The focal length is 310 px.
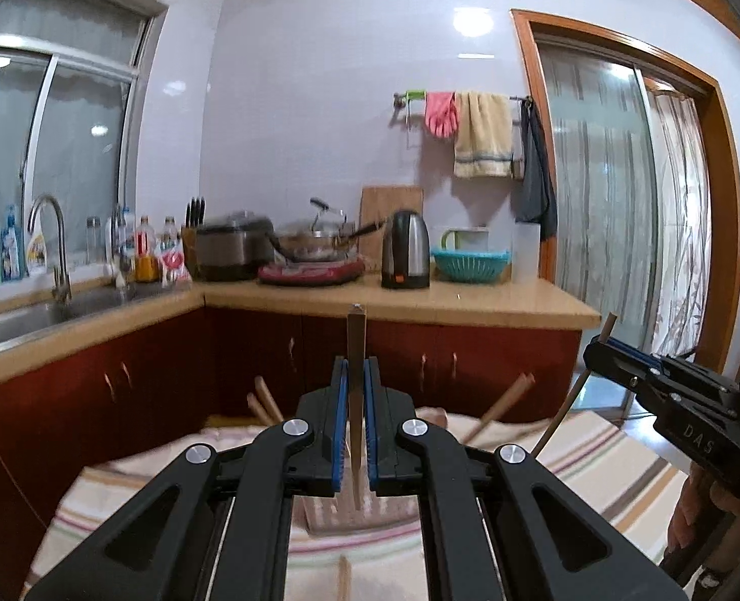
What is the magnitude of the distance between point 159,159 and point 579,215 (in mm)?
2101

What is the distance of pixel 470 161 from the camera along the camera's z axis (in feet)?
3.475

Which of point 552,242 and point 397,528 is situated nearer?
point 397,528

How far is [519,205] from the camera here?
103.9 centimetres

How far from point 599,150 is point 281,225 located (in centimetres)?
167.7

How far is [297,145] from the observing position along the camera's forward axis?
1.296 m

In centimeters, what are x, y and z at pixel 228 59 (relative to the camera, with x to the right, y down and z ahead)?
(-81.2, -140.0, 127.2)

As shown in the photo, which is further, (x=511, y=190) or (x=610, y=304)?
(x=610, y=304)

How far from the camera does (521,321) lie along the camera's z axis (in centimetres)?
66.6

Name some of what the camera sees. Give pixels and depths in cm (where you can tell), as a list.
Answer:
- L-shaped counter (482,302): 76.0 cm
- clear plastic holder (328,517)
- striped cloth (584,469): 37.9 cm
- blue basket (471,265): 95.6 cm
- glass door (610,190)
- loose chopstick (344,586)

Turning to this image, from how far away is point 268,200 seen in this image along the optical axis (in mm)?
1385

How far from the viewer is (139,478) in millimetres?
344

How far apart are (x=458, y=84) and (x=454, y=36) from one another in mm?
284

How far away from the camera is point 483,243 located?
1.022 meters

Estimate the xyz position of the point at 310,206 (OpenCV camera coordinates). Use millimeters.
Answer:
(-266, -420, 1341)

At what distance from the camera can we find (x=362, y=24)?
1077 mm

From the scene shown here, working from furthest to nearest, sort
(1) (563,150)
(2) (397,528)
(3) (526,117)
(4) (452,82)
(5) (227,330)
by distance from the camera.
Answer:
(1) (563,150) → (4) (452,82) → (3) (526,117) → (5) (227,330) → (2) (397,528)

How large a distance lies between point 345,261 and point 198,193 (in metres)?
1.078
